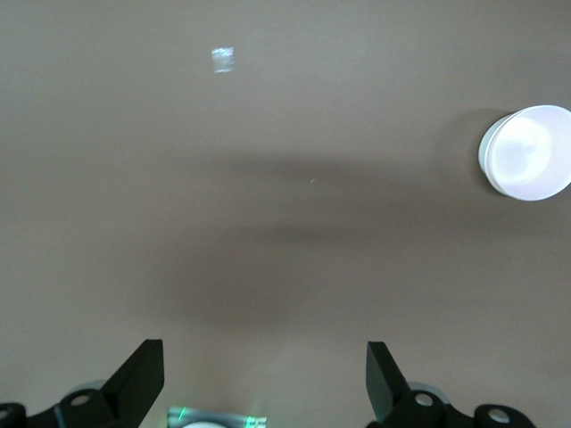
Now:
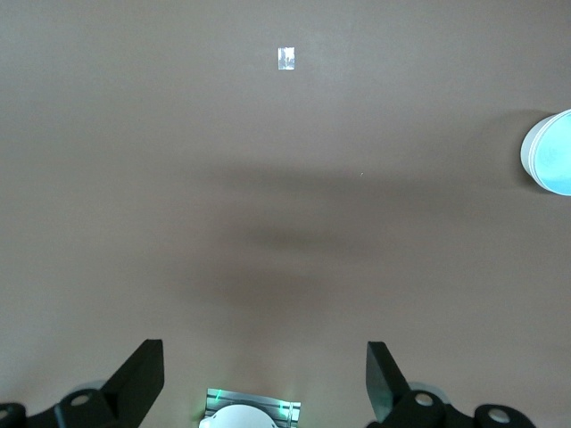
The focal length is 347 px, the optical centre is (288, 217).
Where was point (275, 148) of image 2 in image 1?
[219, 155]
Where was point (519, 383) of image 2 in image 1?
[489, 389]
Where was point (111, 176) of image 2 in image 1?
[49, 190]
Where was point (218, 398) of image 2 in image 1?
[181, 416]
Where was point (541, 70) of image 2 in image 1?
[493, 65]
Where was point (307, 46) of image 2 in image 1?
[245, 45]
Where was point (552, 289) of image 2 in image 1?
[518, 292]
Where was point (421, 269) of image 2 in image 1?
[382, 277]
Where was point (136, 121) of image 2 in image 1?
[69, 131]
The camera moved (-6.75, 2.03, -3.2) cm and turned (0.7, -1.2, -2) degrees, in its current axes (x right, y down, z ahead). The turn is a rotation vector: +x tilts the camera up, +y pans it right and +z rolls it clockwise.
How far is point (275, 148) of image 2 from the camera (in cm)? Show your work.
Same point in image 1: (219, 155)
Lens distortion: small
Without the rotation = (219, 155) rotated by (-0.7, 1.2, 2) degrees = (229, 157)
Disparity in x = 229 - 275 = -46 px
Pixels from centre = 229 - 288 = -59 px
Depth = (focal length × move right - pixels from centre × move ahead) / disparity = (347 × (-6.75) - (-59) × (-3.2)) / (-46) = (-2342.25 - 188.8) / (-46) = -2531.05 / (-46) = 55.0 cm
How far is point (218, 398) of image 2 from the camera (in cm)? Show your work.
Same point in image 1: (181, 416)
Lens distortion: small
Without the rotation = (181, 416) rotated by (-0.7, 1.2, 2) degrees = (181, 417)
Disparity in x = 181 - 218 = -37 px
Pixels from centre = 181 - 288 = -107 px
Depth = (focal length × move right - pixels from centre × move ahead) / disparity = (347 × (-6.75) - (-107) × (-3.2)) / (-37) = (-2342.25 - 342.4) / (-37) = -2684.65 / (-37) = 72.6 cm
